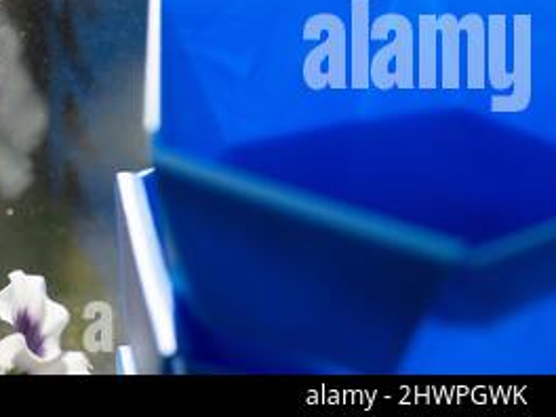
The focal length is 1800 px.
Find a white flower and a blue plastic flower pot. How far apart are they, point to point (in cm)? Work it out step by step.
White flower: at (32, 312), depth: about 38.9 cm
Blue plastic flower pot: at (449, 350), depth: about 30.9 cm
Offset across the image: about 8.9 cm
Depth offset = 38.9 - 30.9 = 8.0 cm
Straight-line distance = sqrt(offset across the image^2 + depth offset^2) = sqrt(8.9^2 + 8.0^2) = 12.0 cm
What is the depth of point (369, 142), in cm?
37.2
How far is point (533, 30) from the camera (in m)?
0.368
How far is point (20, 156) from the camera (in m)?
0.396
